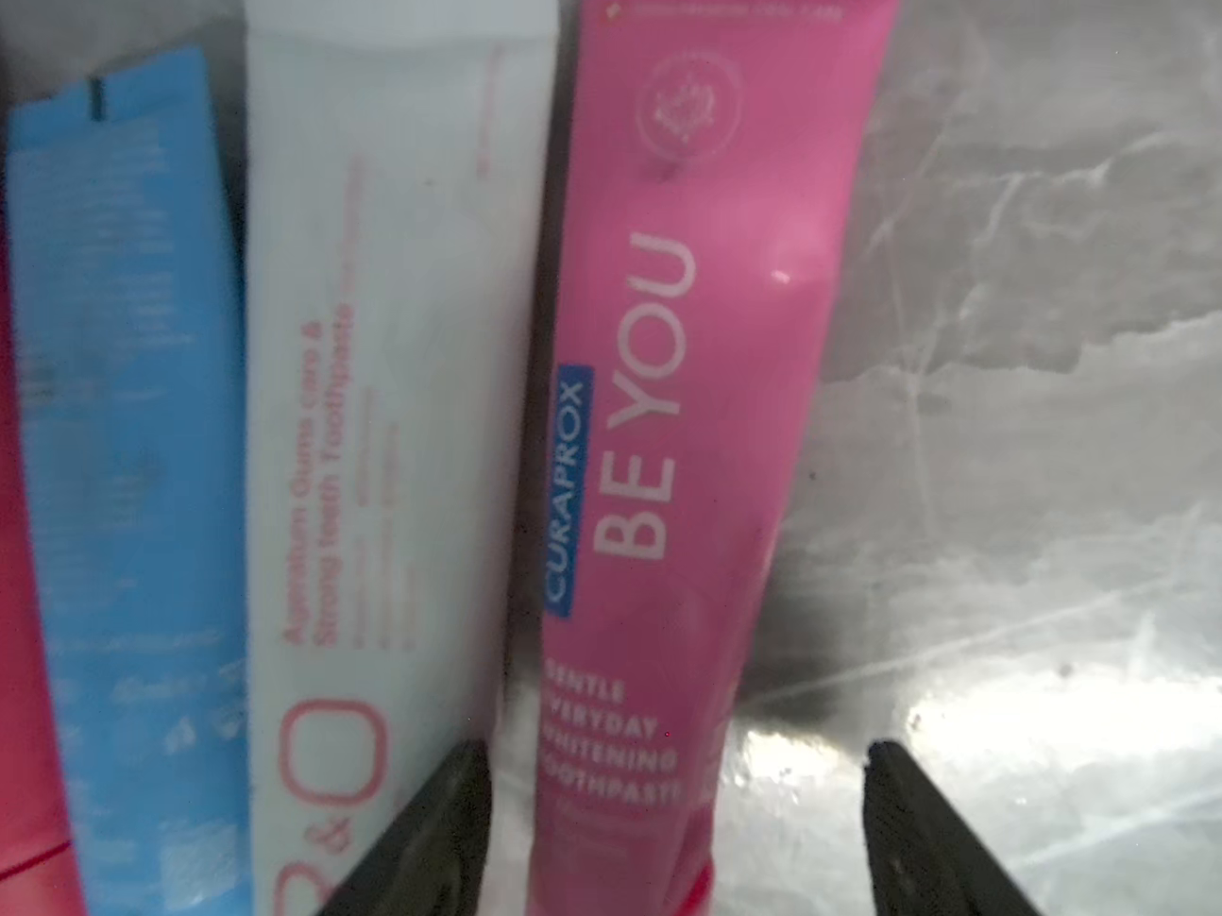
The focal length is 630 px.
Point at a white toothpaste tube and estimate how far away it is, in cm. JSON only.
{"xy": [399, 72], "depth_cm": 8.8}
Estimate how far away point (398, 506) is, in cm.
9.0
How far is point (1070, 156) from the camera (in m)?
0.090
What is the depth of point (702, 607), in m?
0.085
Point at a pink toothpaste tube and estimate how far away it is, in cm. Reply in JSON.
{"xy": [733, 28], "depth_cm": 8.0}
